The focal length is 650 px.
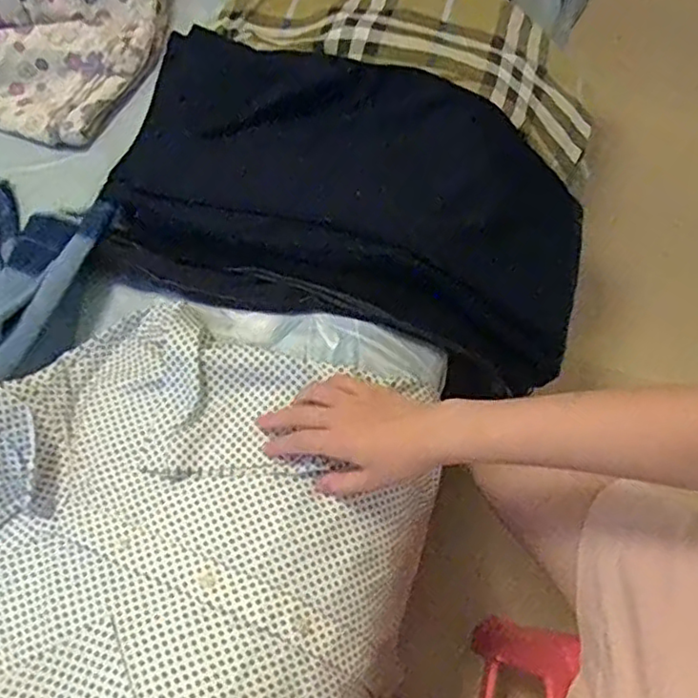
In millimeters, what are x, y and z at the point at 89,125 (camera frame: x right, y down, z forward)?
(-298, -257, 747)

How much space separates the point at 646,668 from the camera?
458 millimetres

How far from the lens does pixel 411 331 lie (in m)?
0.613

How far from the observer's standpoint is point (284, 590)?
0.508m

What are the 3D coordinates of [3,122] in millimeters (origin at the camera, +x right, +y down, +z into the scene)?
(-416, -273, 784)

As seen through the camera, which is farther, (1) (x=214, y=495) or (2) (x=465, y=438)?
(1) (x=214, y=495)

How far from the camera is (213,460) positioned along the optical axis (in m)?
0.550

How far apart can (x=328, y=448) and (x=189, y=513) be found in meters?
0.129

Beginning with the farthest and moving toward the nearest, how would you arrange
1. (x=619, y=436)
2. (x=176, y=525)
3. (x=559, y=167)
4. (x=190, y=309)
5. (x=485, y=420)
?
1. (x=559, y=167)
2. (x=190, y=309)
3. (x=176, y=525)
4. (x=485, y=420)
5. (x=619, y=436)

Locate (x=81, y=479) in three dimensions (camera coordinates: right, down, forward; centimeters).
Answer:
(-23.0, 11.2, 56.0)

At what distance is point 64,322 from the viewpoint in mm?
617

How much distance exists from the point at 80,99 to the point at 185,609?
0.589 m

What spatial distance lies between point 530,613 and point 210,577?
690 mm

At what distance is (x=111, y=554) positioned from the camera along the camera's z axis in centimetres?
52.5

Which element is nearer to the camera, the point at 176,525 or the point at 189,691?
the point at 189,691

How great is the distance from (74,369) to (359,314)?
27.0cm

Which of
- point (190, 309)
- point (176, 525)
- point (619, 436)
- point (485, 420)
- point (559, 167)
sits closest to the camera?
point (619, 436)

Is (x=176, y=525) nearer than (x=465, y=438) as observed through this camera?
No

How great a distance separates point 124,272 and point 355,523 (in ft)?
1.095

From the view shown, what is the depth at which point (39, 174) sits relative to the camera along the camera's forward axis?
0.731 meters

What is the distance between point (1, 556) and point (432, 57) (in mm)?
635

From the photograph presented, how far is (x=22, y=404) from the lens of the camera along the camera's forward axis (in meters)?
0.558

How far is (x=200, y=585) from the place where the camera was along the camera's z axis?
0.507 metres
